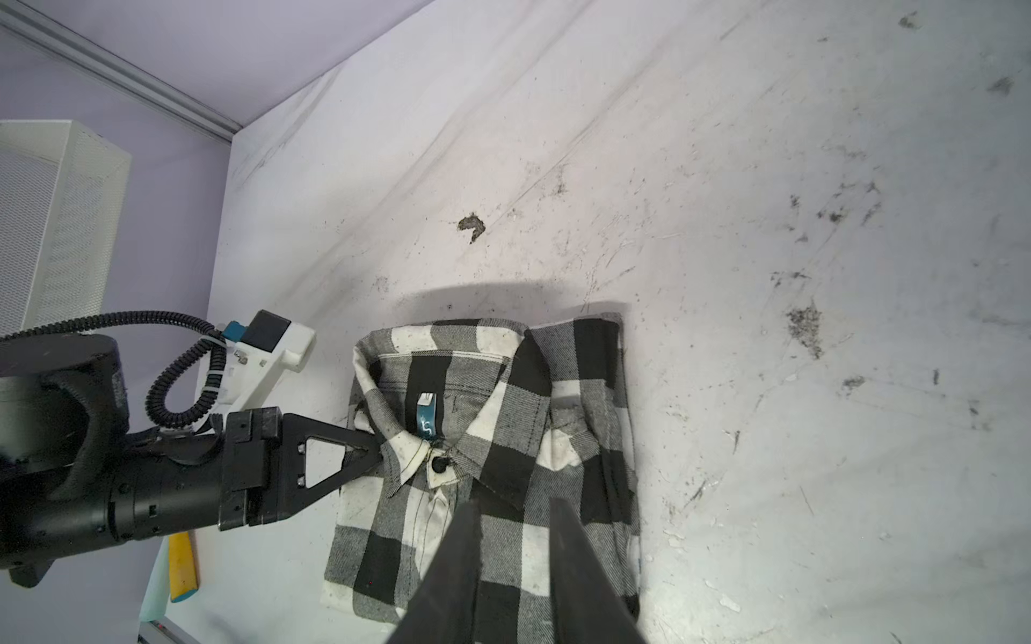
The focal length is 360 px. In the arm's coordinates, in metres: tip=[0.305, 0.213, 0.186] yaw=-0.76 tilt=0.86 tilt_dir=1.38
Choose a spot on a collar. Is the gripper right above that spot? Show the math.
Collar: at (492, 454)
Spot straight below the gripper: (644, 448)
Error right in the picture ~ -0.089 m
Error up in the picture ~ -0.003 m
Picture right, in the arm's axes = (cos(yaw), sin(yaw)) = (cos(-0.76), sin(-0.76)) = (0.725, -0.689)
Picture up, in the arm's axes = (-sin(yaw), cos(yaw)) = (0.689, 0.725)
Move = error right * picture right + error up * picture up = -0.089 * (0.725, -0.689) + (-0.003) * (0.689, 0.725) = (-0.067, 0.059) m
Goal = tip + move = (0.305, 0.213) + (-0.067, 0.059) = (0.238, 0.272) m
Length of the move = sqrt((-0.067)**2 + 0.059**2) = 0.089 m
Lined up (within 0.02 m)? 0.089 >= 0.02, so no
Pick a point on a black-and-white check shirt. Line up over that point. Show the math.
Black-and-white check shirt: at (528, 390)
Spot straight below the gripper: (644, 448)
Error right in the picture ~ -0.065 m
Error up in the picture ~ 0.035 m
Picture right, in the arm's axes = (cos(yaw), sin(yaw)) = (cos(-0.76), sin(-0.76)) = (0.725, -0.689)
Picture up, in the arm's axes = (-sin(yaw), cos(yaw)) = (0.689, 0.725)
Move = error right * picture right + error up * picture up = -0.065 * (0.725, -0.689) + 0.035 * (0.689, 0.725) = (-0.023, 0.070) m
Goal = tip + move = (0.305, 0.213) + (-0.023, 0.070) = (0.282, 0.283) m
Length of the move = sqrt((-0.023)**2 + 0.070**2) = 0.074 m
Lined up before the move (within 0.02 m)? 0.074 >= 0.02, so no
